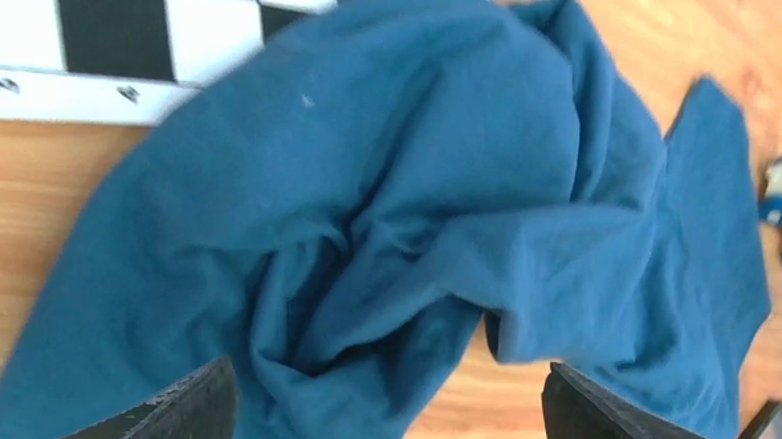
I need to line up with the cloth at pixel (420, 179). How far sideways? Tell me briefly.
Should be 1.1 centimeters right.
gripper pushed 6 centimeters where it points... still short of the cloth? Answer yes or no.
yes
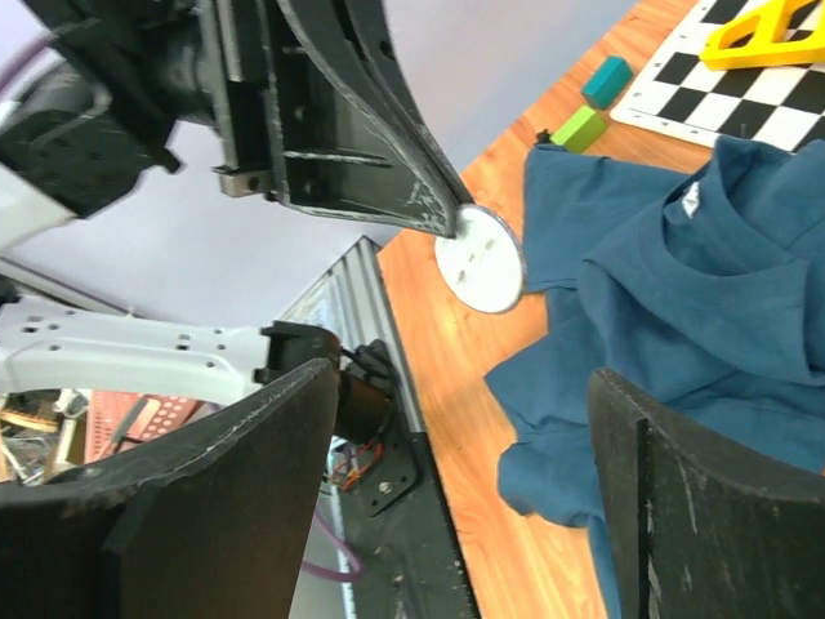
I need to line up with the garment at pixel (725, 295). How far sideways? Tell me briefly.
Should be 15.3 centimeters right.
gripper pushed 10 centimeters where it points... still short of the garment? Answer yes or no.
yes
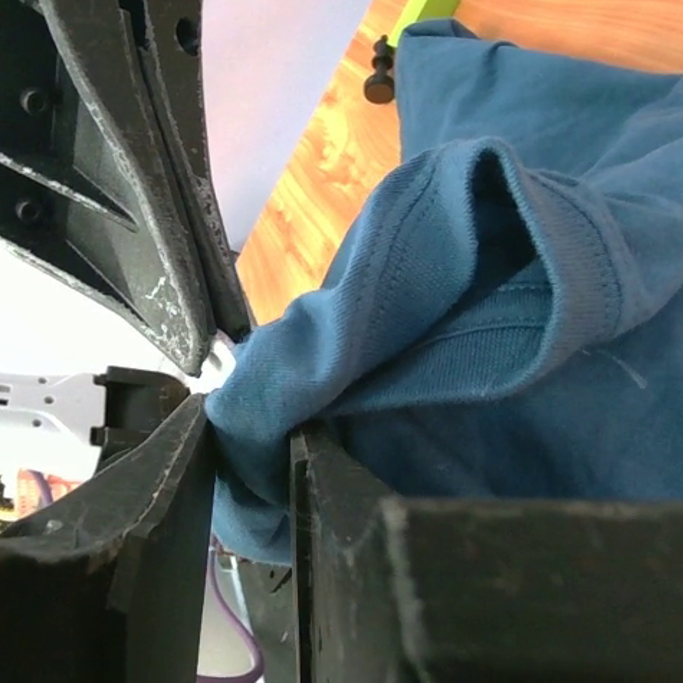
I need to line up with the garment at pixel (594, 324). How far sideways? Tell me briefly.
Should be 7.8 centimeters right.
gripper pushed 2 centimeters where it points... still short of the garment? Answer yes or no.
no
